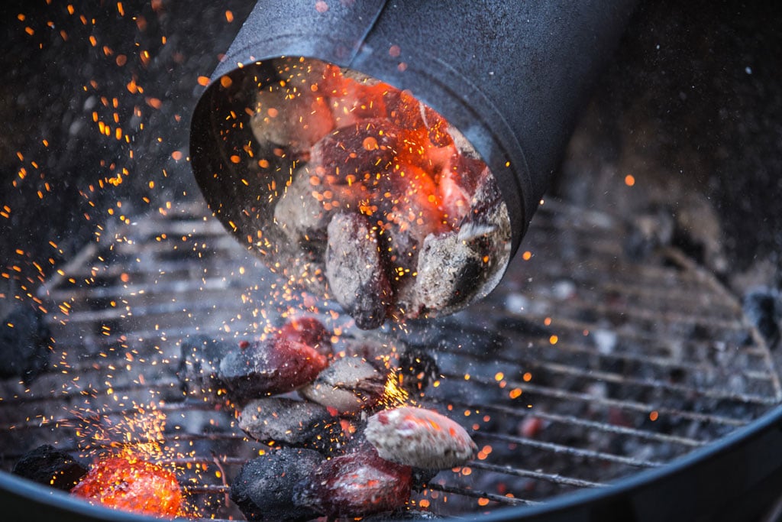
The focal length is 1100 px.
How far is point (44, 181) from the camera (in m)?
0.58
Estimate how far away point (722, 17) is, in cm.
57.8
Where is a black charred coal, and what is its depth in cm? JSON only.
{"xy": [291, 423], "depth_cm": 55.1}
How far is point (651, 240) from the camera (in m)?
0.73
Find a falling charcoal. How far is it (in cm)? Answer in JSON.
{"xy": [357, 270], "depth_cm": 56.6}
